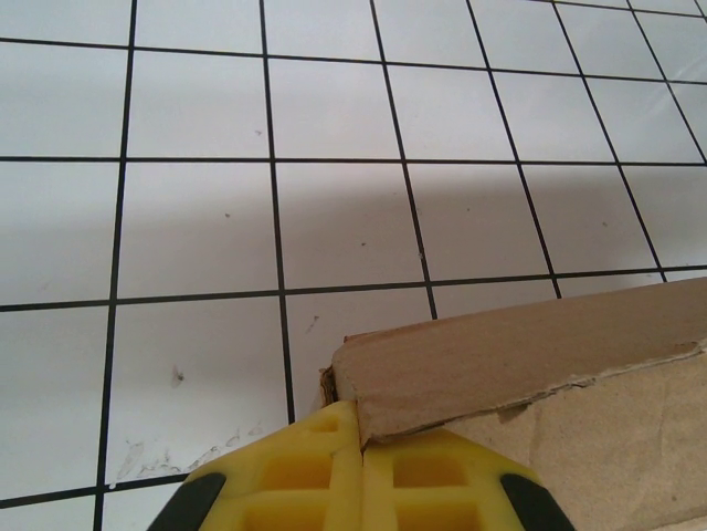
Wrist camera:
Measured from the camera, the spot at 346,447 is 72 millimetres away.
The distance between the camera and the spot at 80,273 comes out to 259 millimetres.
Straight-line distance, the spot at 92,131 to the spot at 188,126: 63 millimetres.
